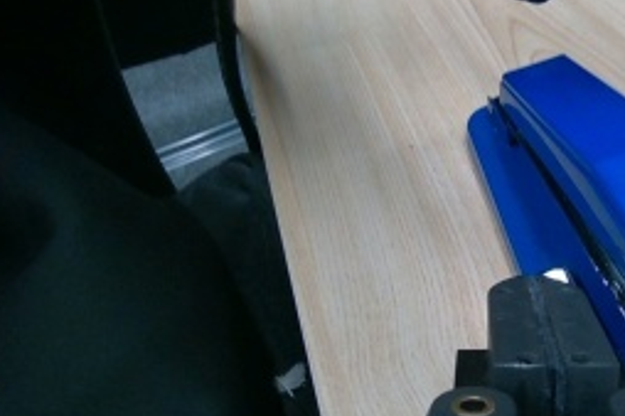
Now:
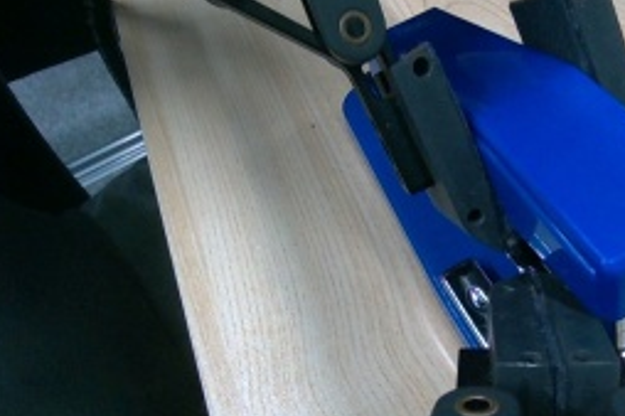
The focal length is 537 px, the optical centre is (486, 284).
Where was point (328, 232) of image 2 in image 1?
[422, 238]
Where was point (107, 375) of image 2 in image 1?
[221, 341]
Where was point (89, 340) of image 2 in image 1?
[207, 310]
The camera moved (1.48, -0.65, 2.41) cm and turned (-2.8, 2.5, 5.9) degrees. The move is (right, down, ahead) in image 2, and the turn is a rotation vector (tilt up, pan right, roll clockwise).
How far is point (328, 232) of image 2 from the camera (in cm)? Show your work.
Same point in image 1: (422, 238)
Lens distortion: small
Without the rotation = (422, 238) rotated by (2.8, -2.5, -5.9) degrees = (392, 219)
Parallax in x = 392 − 328 = 64 px
Pixels from centre = 392 − 486 = -94 px
Depth = (focal length × move right − pixels from centre × move ahead) ÷ parallax = (537 × 1.48 − (-94) × 2.41) ÷ 64 = (794.76 − (-226.54)) ÷ 64 = 1021.3 ÷ 64 = 16.0 cm
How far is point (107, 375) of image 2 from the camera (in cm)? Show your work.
Same point in image 1: (221, 341)
Lens distortion: small
Without the rotation = (221, 341) rotated by (2.8, -2.5, -5.9) degrees = (199, 344)
Parallax in x = 199 − 107 = 92 px
Pixels from centre = 199 − 486 = -287 px
Depth = (focal length × move right − pixels from centre × move ahead) ÷ parallax = (537 × 1.48 − (-287) × 2.41) ÷ 92 = (794.76 − (-691.67)) ÷ 92 = 1486.43 ÷ 92 = 16.2 cm
